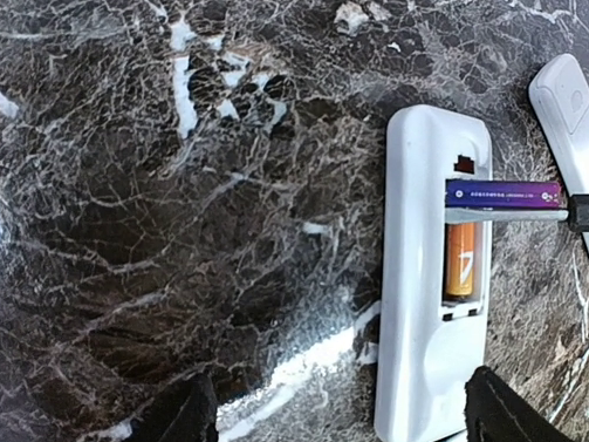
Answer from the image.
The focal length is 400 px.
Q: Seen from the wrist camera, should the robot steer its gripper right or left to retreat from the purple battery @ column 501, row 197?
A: Left
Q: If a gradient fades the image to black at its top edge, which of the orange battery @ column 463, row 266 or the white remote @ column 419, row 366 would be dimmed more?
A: The orange battery
